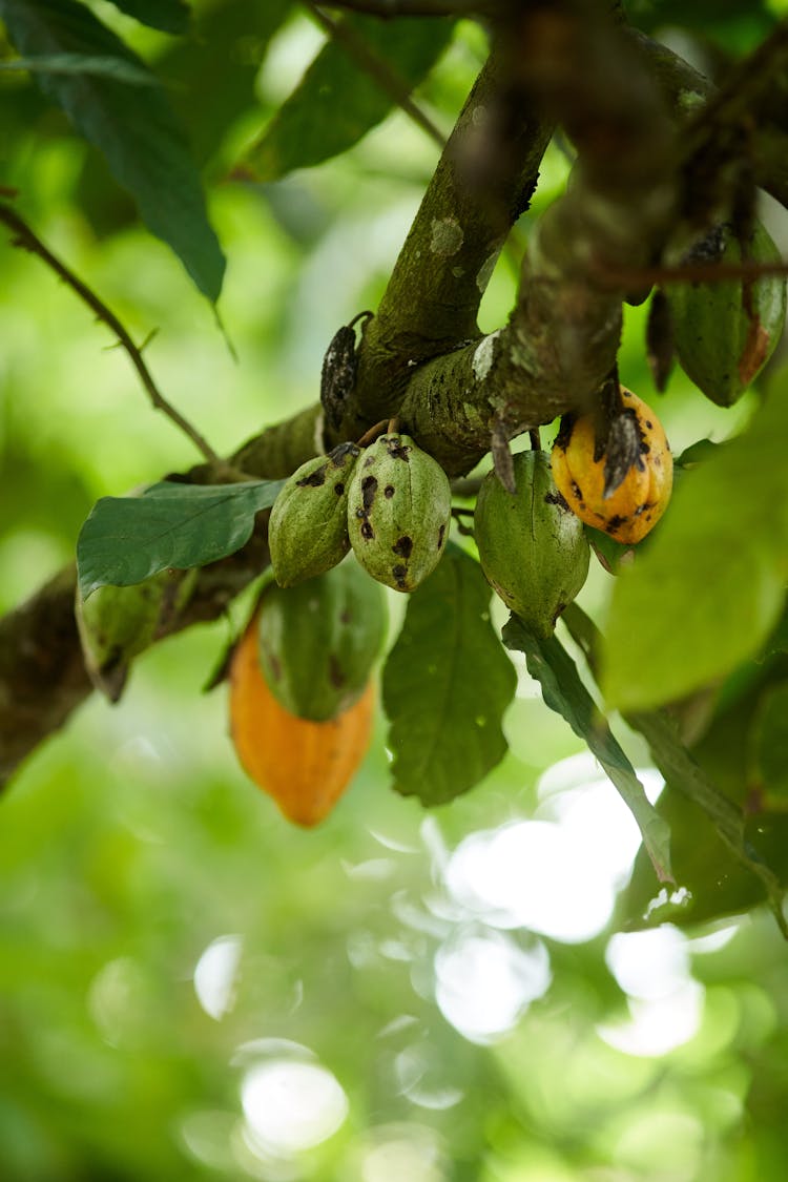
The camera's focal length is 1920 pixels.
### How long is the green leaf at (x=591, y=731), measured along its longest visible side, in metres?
Roughly 0.189 m.

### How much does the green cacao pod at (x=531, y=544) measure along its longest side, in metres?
Roughly 0.108 m.

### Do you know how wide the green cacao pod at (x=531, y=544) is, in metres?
Roughly 0.063 m.

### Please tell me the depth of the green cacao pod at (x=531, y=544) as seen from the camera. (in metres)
Roughly 1.132 m.

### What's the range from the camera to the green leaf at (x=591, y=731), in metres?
Roughly 1.172 m.

